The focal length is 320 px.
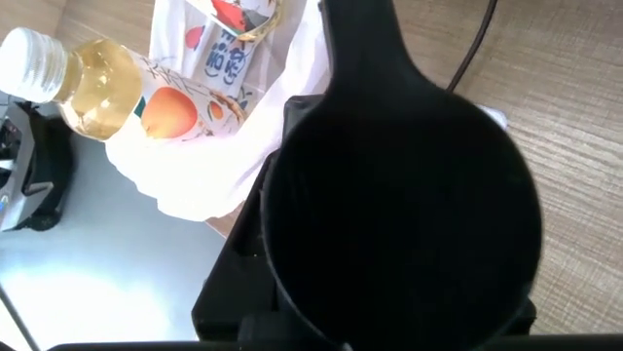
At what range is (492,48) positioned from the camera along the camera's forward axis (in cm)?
24.0

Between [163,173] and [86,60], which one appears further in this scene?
[163,173]

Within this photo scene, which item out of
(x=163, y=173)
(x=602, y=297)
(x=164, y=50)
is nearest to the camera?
(x=602, y=297)

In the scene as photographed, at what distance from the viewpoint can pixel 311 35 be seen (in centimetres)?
22.8

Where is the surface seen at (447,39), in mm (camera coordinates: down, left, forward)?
(-110, -111, 257)

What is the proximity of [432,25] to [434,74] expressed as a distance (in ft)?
0.144

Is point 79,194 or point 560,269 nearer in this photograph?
point 560,269

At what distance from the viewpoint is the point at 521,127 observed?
8.83 inches

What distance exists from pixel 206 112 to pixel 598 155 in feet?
0.932

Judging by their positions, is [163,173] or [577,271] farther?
[163,173]

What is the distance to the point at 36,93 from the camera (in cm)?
18.6

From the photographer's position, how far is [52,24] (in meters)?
0.545

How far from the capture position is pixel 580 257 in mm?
201

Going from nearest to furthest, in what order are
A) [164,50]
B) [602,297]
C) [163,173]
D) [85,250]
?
[602,297]
[163,173]
[164,50]
[85,250]

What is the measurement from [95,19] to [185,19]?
0.873 feet

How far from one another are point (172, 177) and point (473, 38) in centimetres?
27.5

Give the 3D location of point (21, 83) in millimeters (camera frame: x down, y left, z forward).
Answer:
(-52, 165, 180)

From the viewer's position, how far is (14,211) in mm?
1517

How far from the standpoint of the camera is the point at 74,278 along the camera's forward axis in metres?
1.574

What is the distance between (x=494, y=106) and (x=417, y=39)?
0.282 feet

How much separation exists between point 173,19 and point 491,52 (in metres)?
0.335

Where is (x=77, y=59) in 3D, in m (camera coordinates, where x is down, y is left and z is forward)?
(-0.073, 0.149, 0.201)

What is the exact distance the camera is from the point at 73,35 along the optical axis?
540 millimetres
